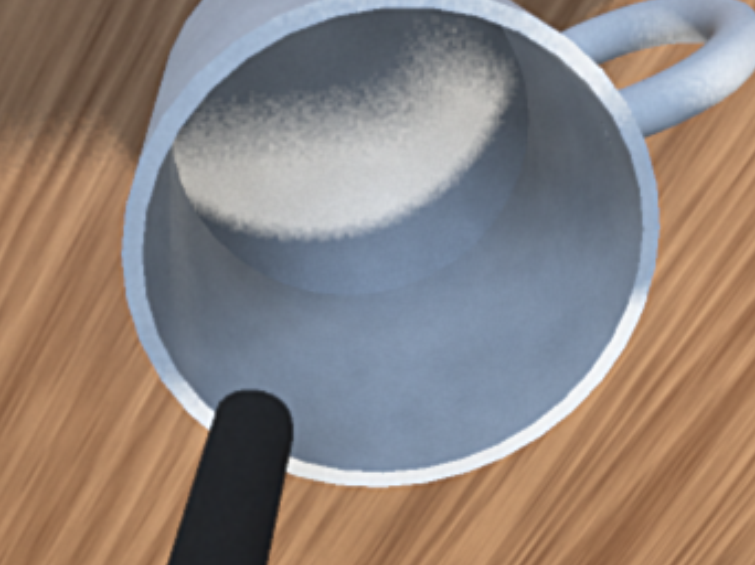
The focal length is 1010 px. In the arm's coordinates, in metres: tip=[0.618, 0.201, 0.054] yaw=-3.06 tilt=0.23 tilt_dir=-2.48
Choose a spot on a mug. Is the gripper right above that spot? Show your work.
Mug: at (405, 201)
Spot straight below the gripper: (421, 195)
Gap right in the picture ≈ -0.004 m
Gap up in the picture ≈ -0.002 m
Picture right, in the arm's axes = (cos(yaw), sin(yaw)) = (cos(-3.06), sin(-3.06)) = (-0.997, -0.082)
Picture up, in the arm's axes = (-sin(yaw), cos(yaw)) = (0.082, -0.997)
Move = gap right × picture right + gap up × picture up = -0.004 × (-0.997, -0.082) + (-0.002) × (0.082, -0.997) = (0.004, 0.002) m
Target = tip + move = (0.618, 0.201) + (0.004, 0.002) = (0.622, 0.203) m
Length of the move = √(0.004² + 0.002²) = 0.004 m
Lined up (within 0.02 m)? 0.004 < 0.02, so yes
